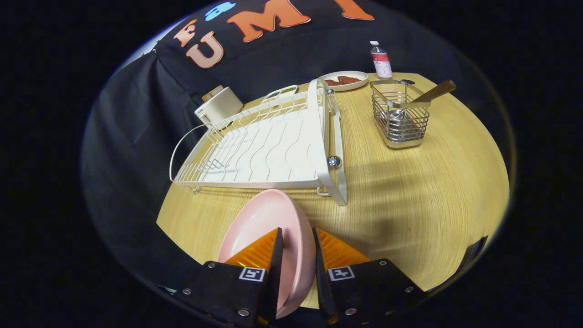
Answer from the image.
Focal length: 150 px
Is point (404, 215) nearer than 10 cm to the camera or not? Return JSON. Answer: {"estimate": false}
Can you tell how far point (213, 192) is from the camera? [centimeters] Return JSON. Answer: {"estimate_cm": 31.0}
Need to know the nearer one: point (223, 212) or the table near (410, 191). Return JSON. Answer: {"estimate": "table near (410, 191)"}
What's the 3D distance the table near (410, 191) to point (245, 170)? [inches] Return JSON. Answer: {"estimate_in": 12.0}
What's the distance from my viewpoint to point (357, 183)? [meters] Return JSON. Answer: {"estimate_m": 0.199}
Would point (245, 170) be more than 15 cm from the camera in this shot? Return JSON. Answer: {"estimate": true}
